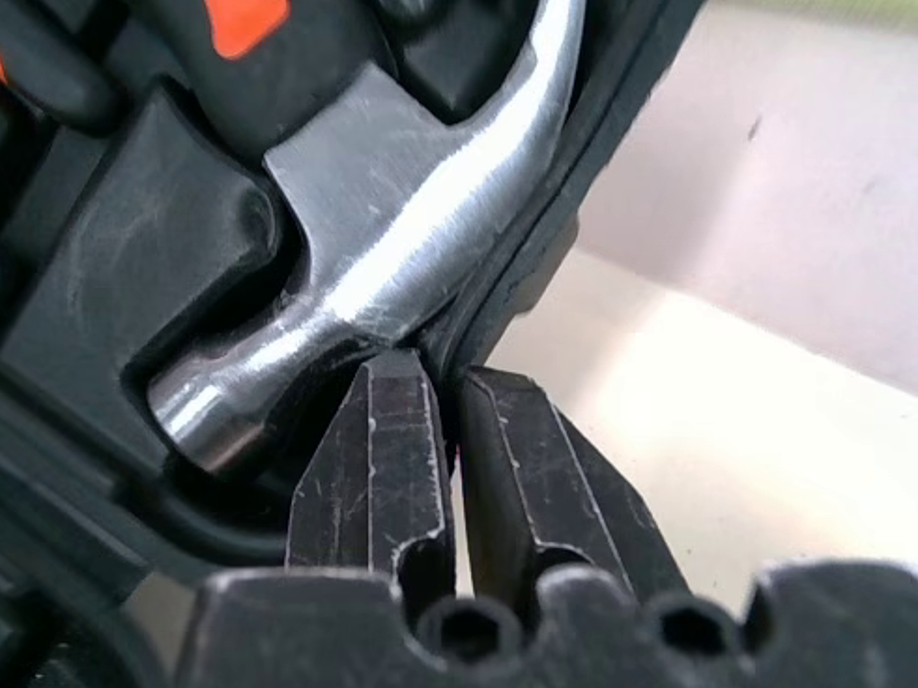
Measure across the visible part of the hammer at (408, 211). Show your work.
Real size ≈ 2.9 cm
Opposite edges: (321, 112), (468, 279)
Size in pixels = √((468 − 321)² + (279 − 112)²) = 222 px
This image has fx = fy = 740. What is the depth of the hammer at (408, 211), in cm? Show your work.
Distance from the camera = focal length × real size ÷ size in pixels = 740 × 2.9 ÷ 222 = 9.7 cm
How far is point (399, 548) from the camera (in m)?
0.060
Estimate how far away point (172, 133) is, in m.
0.097
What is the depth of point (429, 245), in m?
0.095
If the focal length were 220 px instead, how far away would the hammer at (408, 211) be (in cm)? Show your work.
Distance from the camera = focal length × real size ÷ size in pixels = 220 × 2.9 ÷ 222 = 2.9 cm
